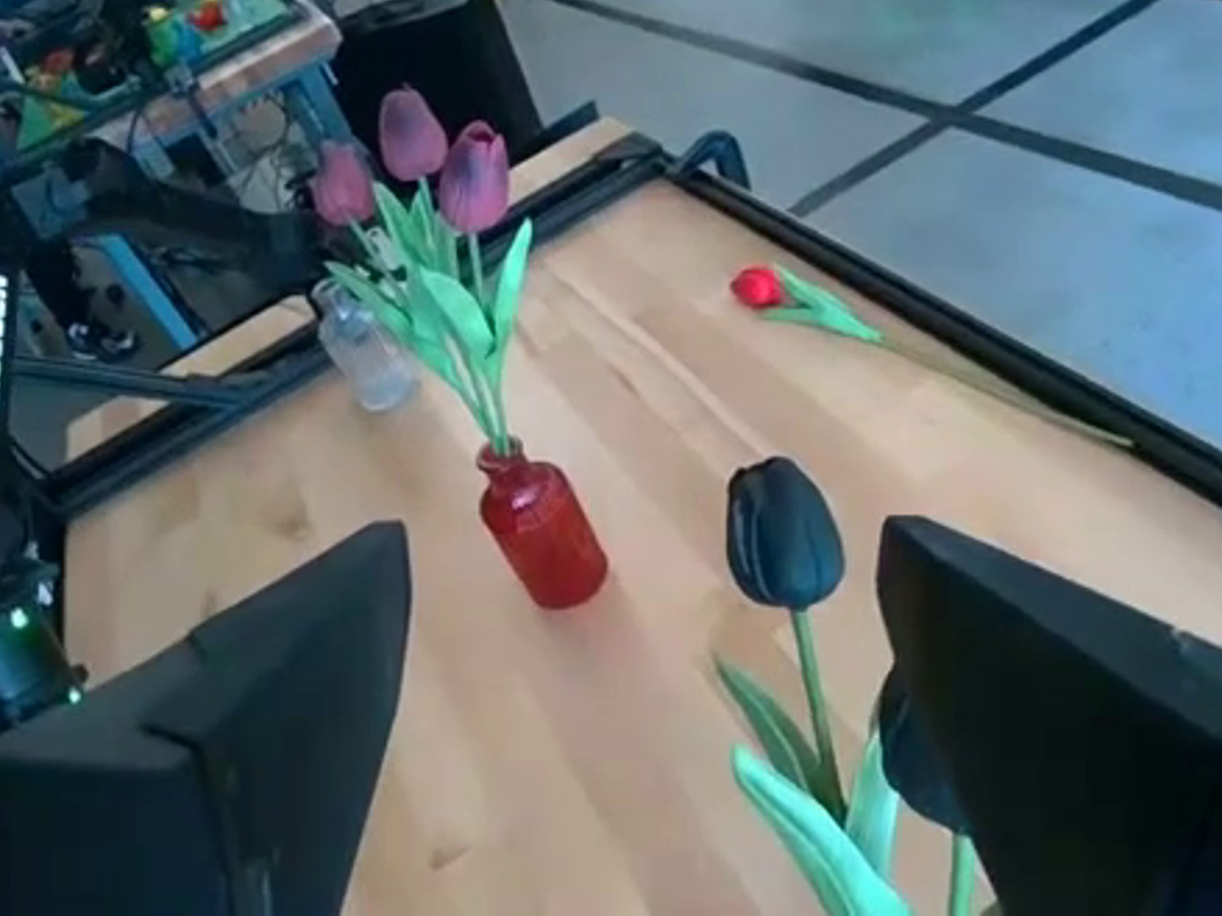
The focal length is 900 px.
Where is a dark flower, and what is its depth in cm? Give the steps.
Pixel: (783, 541)
Edges: (753, 464), (805, 608)
Size in the image = sqrt((805 - 753)^2 + (608 - 464)^2) = 153 px
Physical size ≈ 4.4 cm
Depth = focal length * physical size / size in the image = 900 * 4.4 / 153 = 25.9 cm
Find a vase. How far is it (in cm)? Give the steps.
Pixel: (530, 508)
Edges: (499, 543), (577, 500)
Size in the image = sqrt((577 - 499)^2 + (543 - 500)^2) = 89 px
Physical size ≈ 5.6 cm
Depth = focal length * physical size / size in the image = 900 * 5.6 / 89 = 56.6 cm
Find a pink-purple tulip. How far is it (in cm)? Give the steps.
Pixel: (474, 179)
Edges: (473, 123), (473, 232)
Size in the image = 232 - 123 = 109 px
Physical size ≈ 4.6 cm
Depth = focal length * physical size / size in the image = 900 * 4.6 / 109 = 38.0 cm
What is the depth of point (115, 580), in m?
0.811
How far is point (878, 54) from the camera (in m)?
2.722
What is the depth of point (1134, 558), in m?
0.488
